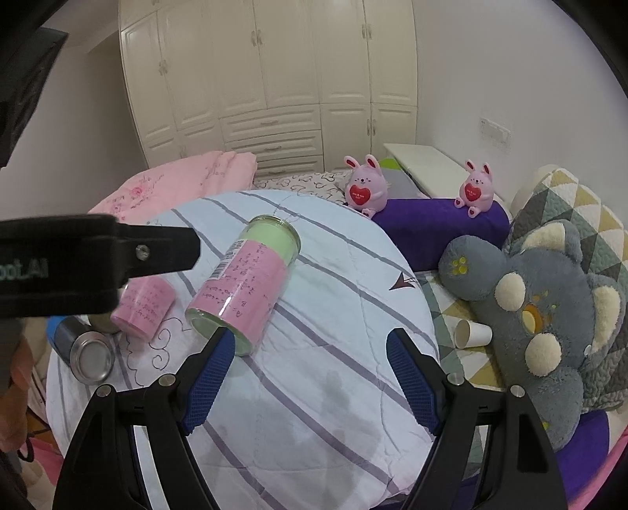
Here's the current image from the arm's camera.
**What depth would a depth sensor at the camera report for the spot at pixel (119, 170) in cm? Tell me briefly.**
Somewhere near 228.5 cm.

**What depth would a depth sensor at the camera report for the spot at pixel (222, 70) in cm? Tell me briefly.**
Somewhere near 128.2 cm.

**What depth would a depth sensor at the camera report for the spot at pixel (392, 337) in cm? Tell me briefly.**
Somewhere near 11.0 cm.

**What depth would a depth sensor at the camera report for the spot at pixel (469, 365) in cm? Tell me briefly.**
Somewhere near 46.7 cm.

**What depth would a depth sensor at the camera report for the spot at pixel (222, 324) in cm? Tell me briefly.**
Somewhere near 17.5 cm.

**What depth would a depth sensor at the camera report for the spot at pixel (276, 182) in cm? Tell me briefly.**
Somewhere near 149.7 cm.

